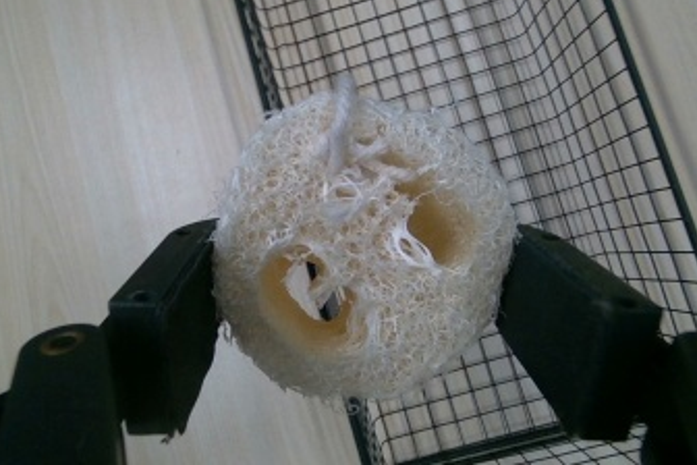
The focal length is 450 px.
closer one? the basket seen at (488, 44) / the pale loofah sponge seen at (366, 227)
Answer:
The pale loofah sponge, by the look of it.
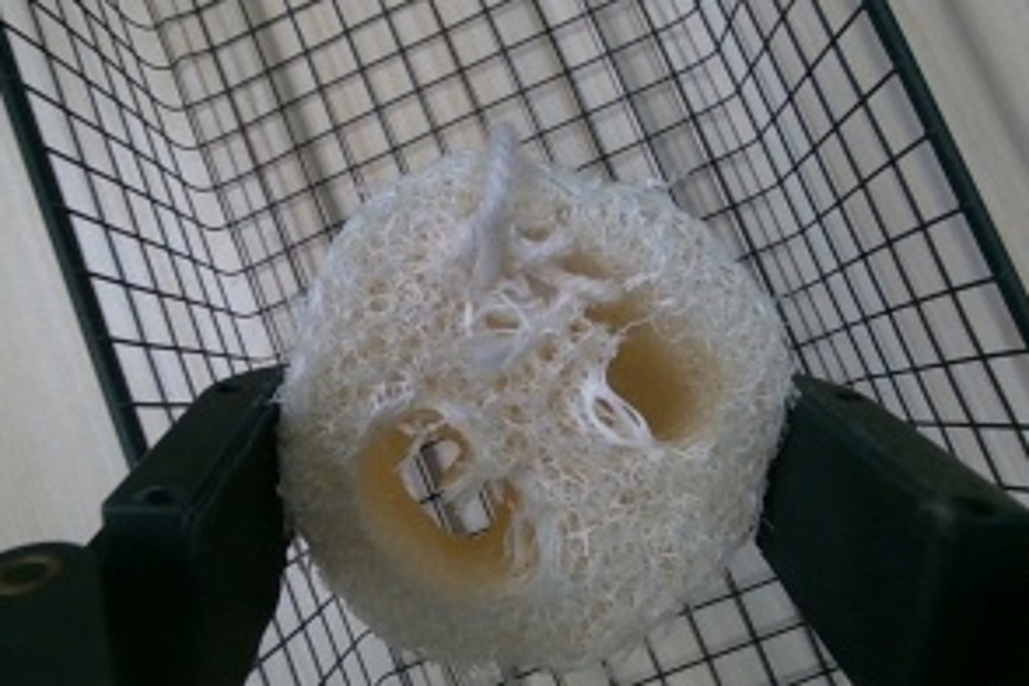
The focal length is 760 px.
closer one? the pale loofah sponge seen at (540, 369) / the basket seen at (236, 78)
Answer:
The pale loofah sponge, by the look of it.
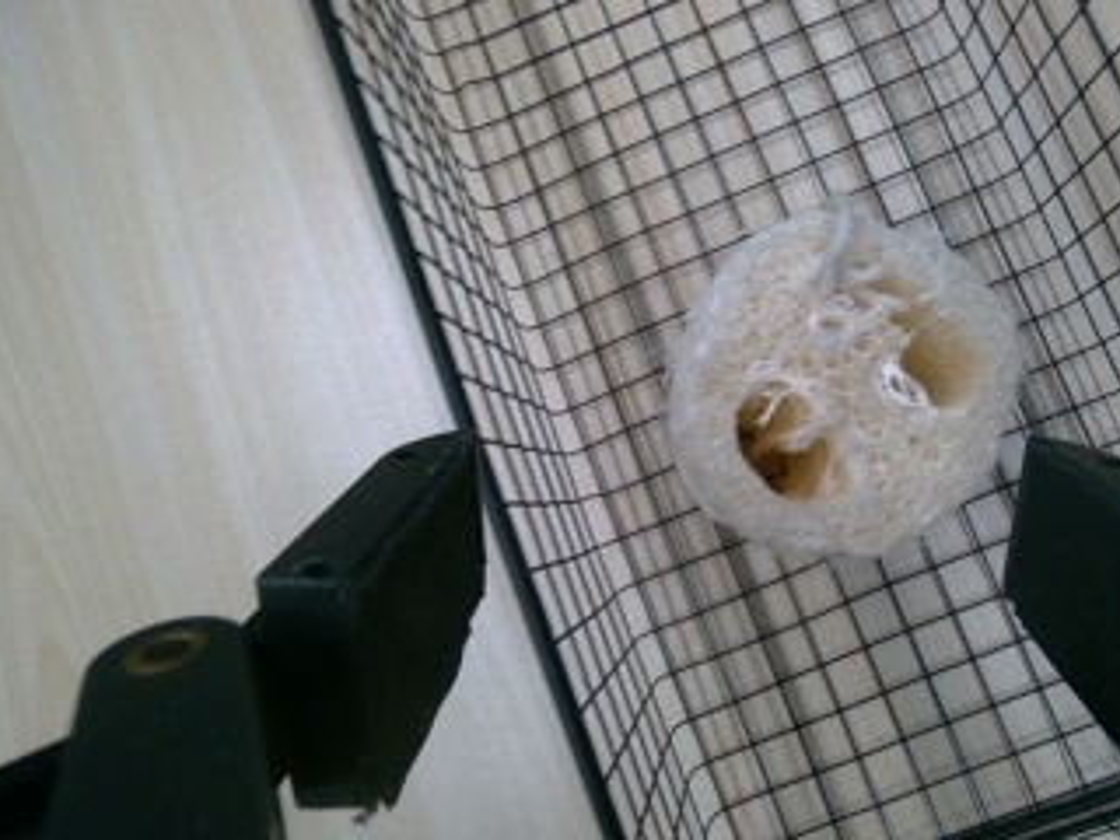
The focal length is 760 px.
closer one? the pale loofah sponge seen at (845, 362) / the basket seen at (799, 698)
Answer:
The pale loofah sponge, by the look of it.
